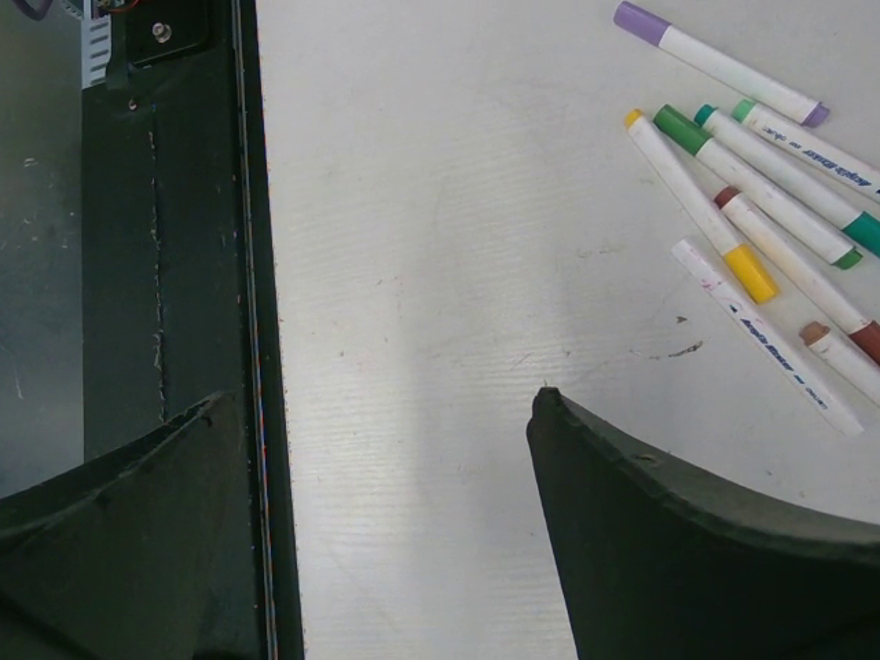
Q: Relative to my gripper, is the green marker at column 810, row 230 on the left or the right?
A: right
Q: Is the purple marker at column 802, row 109 less than 50 cm from where the fingers end? Reply YES or NO.
A: YES
Q: In the left-right direction, how far is the yellow marker at column 741, row 260 from the fingers in cm?
A: right: 17.9 cm
Q: I need the approach-axis distance from the fingertips to the yellow marker at column 741, row 260. Use cm.
A: 13.7 cm
